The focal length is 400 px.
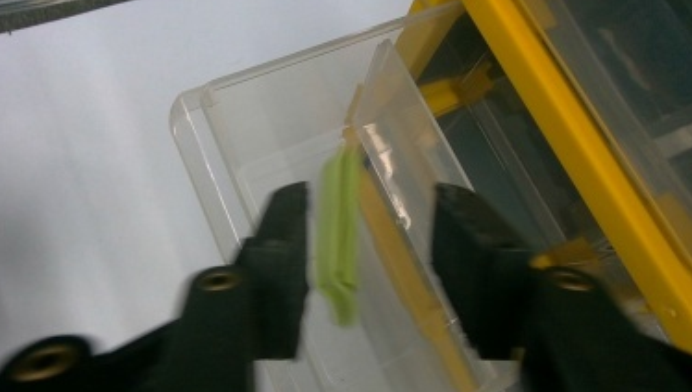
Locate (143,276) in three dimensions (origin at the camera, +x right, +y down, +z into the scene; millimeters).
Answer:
(-145, 58, 283)

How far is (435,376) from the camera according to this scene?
11.84 inches

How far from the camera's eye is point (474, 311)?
0.082m

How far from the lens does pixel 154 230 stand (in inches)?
11.55

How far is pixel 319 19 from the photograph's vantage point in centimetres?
37.1

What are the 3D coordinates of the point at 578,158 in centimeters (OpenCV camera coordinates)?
(7.2, -1.2, 12.6)

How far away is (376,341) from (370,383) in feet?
0.097

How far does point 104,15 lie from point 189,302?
14.35 inches

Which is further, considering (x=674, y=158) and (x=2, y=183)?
(x=2, y=183)

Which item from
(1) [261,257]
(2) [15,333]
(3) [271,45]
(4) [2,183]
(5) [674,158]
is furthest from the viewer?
(3) [271,45]

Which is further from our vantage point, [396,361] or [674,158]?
[396,361]

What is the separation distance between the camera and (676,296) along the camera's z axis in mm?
112

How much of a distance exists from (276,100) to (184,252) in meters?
0.188

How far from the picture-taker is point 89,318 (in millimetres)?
270

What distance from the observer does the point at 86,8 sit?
13.02 inches

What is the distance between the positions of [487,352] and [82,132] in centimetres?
33.0

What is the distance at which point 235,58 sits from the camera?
0.343m

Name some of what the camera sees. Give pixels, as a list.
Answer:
- green strip (339,239)
- upright divider (404,134)
- pulled-out clear drawer (317,117)
